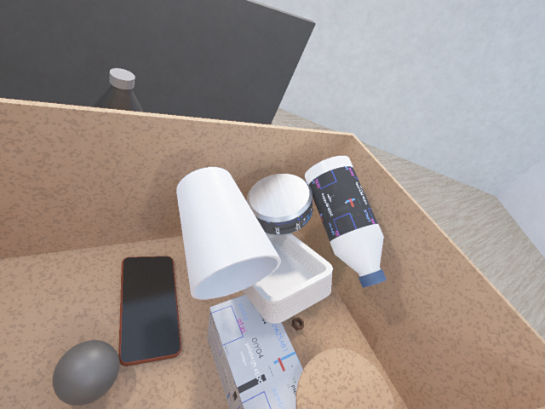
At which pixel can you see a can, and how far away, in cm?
[281,204], 37.1 cm

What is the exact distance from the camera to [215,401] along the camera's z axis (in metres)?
0.346

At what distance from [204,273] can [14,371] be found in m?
0.240

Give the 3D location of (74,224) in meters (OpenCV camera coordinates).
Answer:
(-0.245, 0.025, 0.371)

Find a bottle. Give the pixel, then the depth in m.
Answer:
[347, 217], 0.351 m

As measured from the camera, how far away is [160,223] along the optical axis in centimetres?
44.0

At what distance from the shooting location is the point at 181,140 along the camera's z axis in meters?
0.346

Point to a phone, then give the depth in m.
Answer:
[148, 311], 0.378 m

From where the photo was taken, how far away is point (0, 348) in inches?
12.03

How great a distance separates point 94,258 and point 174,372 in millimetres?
185

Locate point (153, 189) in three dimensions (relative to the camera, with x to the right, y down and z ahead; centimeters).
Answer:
(-15.2, -1.9, 38.4)

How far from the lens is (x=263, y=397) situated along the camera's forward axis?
0.896 feet

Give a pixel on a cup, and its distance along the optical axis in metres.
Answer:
[221, 236], 0.246 metres

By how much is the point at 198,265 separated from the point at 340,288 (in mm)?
349

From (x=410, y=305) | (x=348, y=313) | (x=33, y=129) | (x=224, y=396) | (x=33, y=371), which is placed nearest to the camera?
(x=33, y=129)

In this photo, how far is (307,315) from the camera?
475 mm

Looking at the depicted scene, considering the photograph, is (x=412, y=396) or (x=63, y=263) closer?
(x=63, y=263)

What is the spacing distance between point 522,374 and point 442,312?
9.1 cm

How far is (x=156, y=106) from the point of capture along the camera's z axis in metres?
0.780

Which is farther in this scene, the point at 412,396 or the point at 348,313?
the point at 348,313

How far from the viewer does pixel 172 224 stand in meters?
0.453
